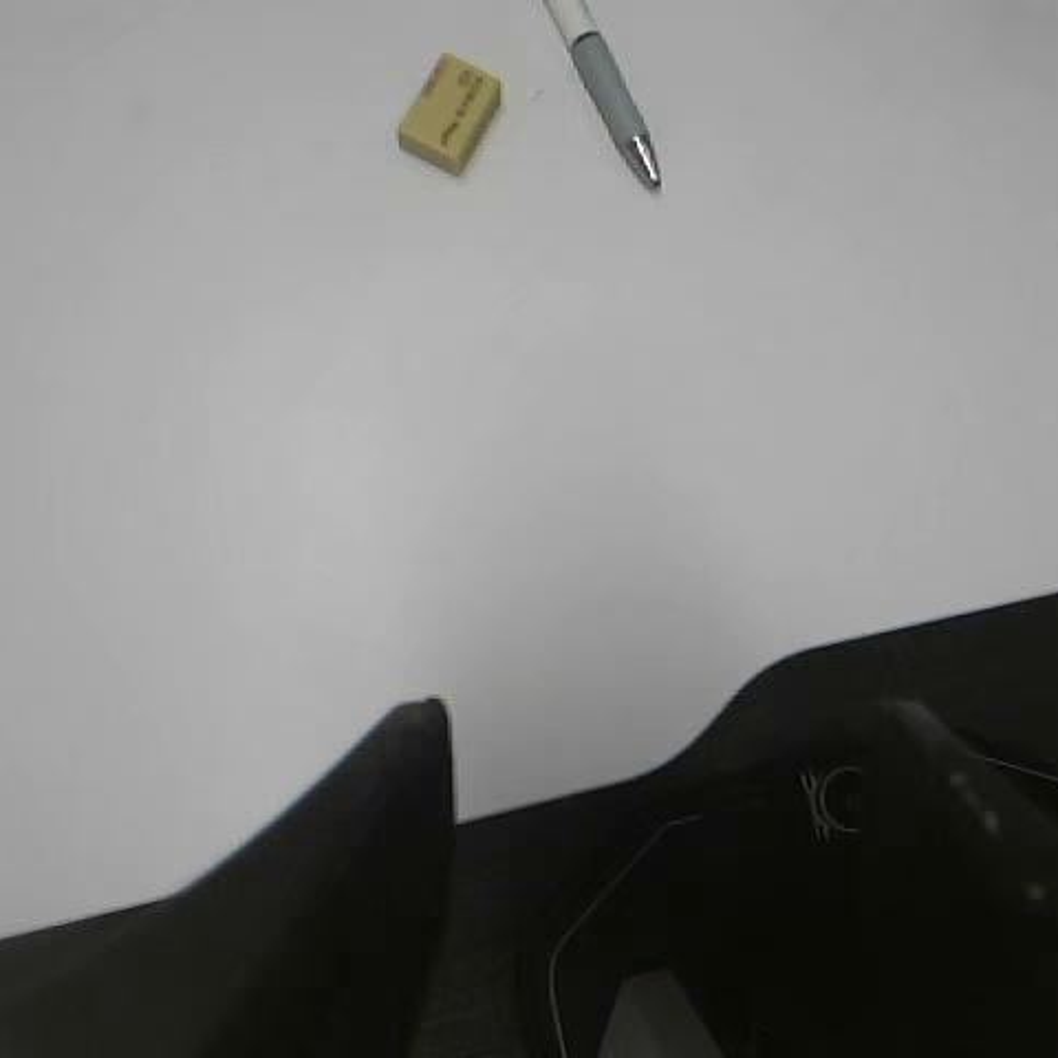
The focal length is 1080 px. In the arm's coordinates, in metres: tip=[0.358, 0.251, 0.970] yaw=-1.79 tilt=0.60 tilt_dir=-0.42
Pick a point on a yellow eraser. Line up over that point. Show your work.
Yellow eraser: pixel (444, 126)
Where the gripper would land: (552, 759)
Error right in the image ≈ -0.038 m
Error up in the image ≈ 0.193 m
Image right, in the arm's axes = (cos(yaw), sin(yaw)) = (cos(-1.79), sin(-1.79)) = (-0.217, -0.976)
Image up, in the arm's axes = (-sin(yaw), cos(yaw)) = (0.976, -0.217)
Move = error right × image right + error up × image up = -0.038 × (-0.217, -0.976) + 0.193 × (0.976, -0.217) = (0.197, -0.005) m
New position = tip + move = (0.358, 0.251) + (0.197, -0.005) = (0.555, 0.246) m
Distance to move = √(0.197² + (-0.005)²) = 0.197 m
Lined up before moving (within 0.02 m)? 0.197 ≥ 0.02, so no
